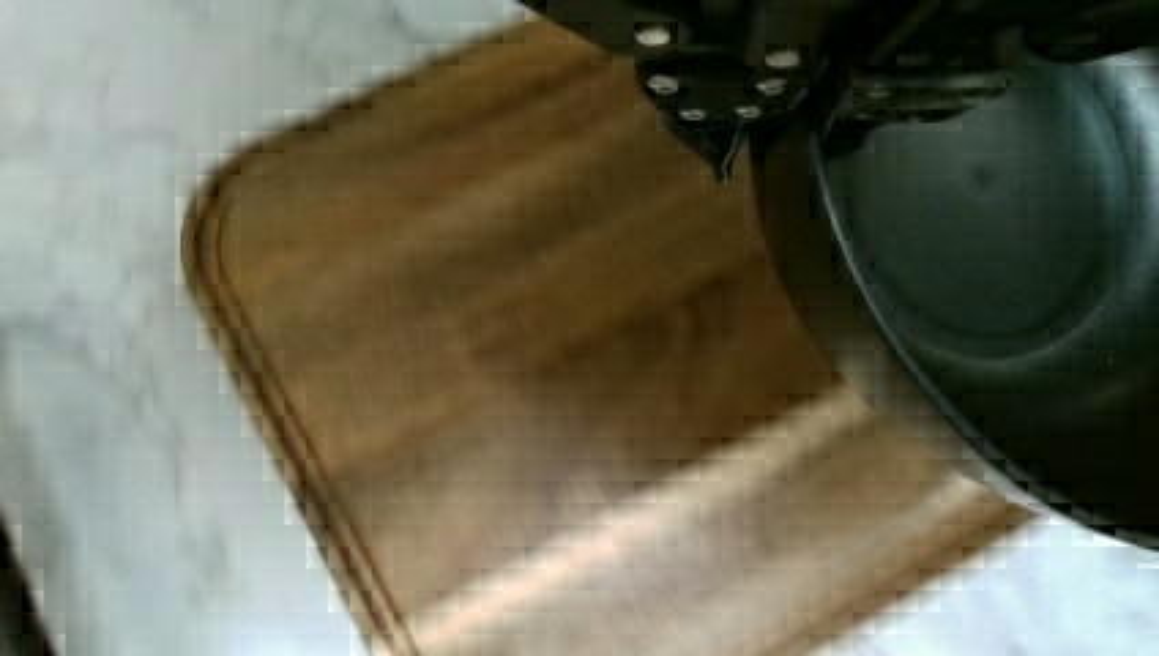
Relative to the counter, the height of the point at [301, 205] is 0.6 inches.
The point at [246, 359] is 0.6 inches above the counter.
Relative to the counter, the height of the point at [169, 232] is 0.0 inches.
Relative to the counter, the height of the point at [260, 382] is 0.6 inches.
